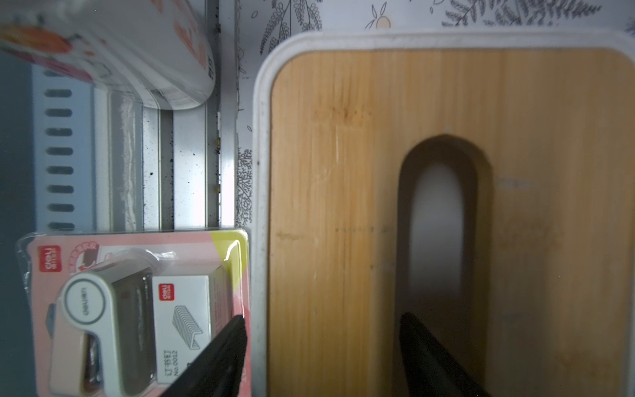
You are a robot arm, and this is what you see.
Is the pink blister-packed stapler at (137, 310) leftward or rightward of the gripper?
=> From what I can see, left.
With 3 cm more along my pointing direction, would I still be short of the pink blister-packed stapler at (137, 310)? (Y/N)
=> N
